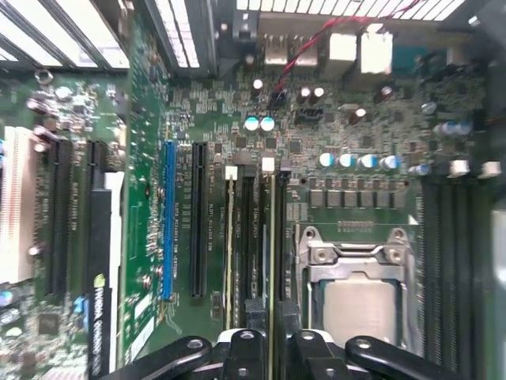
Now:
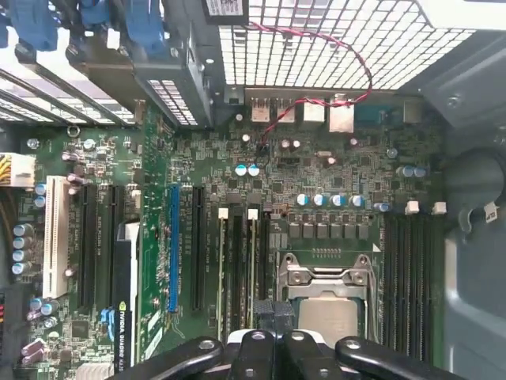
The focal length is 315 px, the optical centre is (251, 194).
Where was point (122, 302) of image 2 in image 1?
[100, 276]
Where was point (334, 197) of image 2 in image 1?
[363, 157]
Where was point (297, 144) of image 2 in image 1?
[320, 93]
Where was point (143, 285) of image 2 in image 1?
[129, 253]
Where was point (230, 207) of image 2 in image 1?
[239, 166]
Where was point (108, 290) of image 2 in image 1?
[84, 271]
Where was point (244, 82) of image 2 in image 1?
[259, 7]
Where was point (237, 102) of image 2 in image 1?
[249, 36]
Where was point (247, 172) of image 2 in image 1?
[259, 127]
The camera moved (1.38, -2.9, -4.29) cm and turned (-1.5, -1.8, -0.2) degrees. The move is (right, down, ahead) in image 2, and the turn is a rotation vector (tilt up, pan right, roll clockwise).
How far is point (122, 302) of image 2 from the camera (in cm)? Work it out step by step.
Match in image 1: (100, 276)
Lens distortion: small
Without the rotation = (100, 276) rotated by (1.5, 1.8, 0.2) degrees = (113, 266)
Shift in y = 266 − 302 = -36 px
Pixels from centre = 266 − 194 = 72 px
Depth = (focal length × move down − pixels from centre × move ahead) / shift = (315 × (-2.9) − 72 × (-4.29)) / (-36) = (-913.5 − (-308.88)) / (-36) = -604.62 / (-36) = 16.8 cm
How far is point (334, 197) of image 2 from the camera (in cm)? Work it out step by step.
Match in image 1: (363, 157)
Lens distortion: small
Without the rotation = (363, 157) rotated by (1.5, 1.8, 0.2) degrees = (375, 149)
Shift in y = 149 − 197 = -48 px
Pixels from centre = 149 − 194 = -45 px
Depth = (focal length × move down − pixels from centre × move ahead) / shift = (315 × (-2.9) − (-45) × (-4.29)) / (-48) = (-913.5 − 193.05) / (-48) = -1106.55 / (-48) = 23.1 cm
